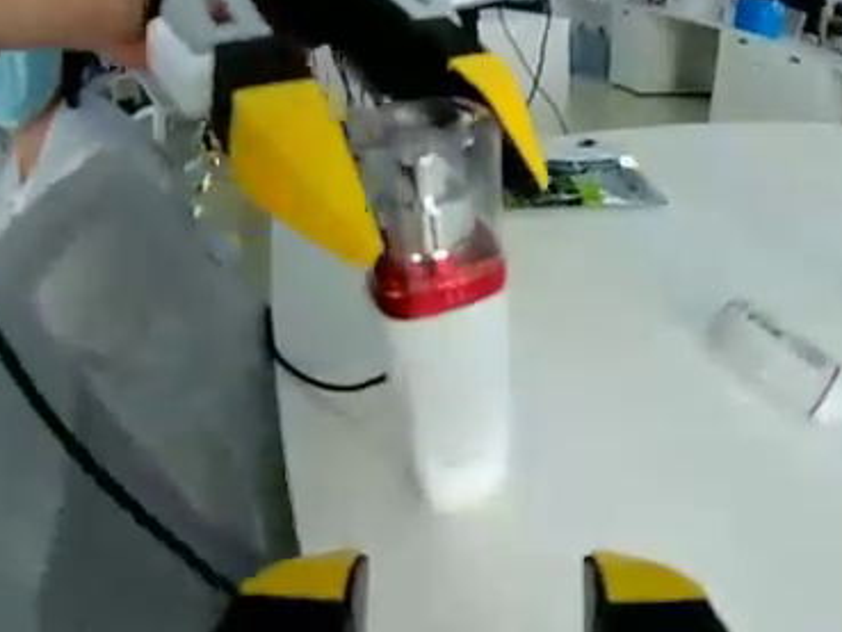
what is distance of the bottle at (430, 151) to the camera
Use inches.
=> 4.2 inches
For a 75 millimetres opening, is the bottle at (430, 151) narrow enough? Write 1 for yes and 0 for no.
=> 1
